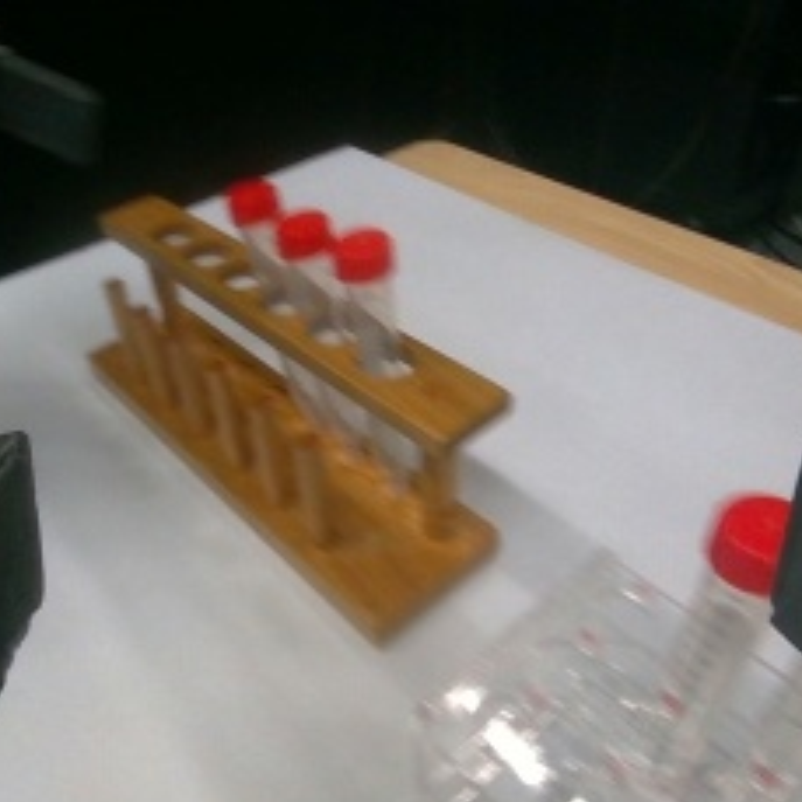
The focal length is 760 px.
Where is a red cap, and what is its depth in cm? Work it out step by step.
Position in the image: (754, 516)
Endpoints: (736, 585), (757, 497)
Span in the image = √((757 − 736)² + (585 − 497)²) = 90 px
Real span ≈ 2.0 cm
Depth = focal length × real span / span in the image = 760 × 2.0 / 90 = 16.9 cm
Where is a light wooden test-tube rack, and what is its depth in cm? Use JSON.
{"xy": [376, 534], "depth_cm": 30.9}
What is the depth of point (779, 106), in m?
1.43
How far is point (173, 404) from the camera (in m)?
0.38
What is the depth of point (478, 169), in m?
0.65
